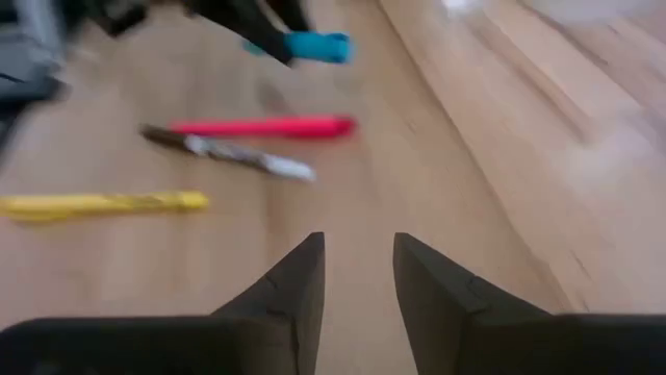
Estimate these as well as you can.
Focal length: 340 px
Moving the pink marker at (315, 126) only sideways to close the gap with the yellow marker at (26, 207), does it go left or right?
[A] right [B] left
B
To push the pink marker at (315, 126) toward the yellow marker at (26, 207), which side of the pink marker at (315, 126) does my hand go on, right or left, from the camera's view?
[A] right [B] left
A
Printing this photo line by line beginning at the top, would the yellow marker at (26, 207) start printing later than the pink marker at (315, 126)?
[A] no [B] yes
B
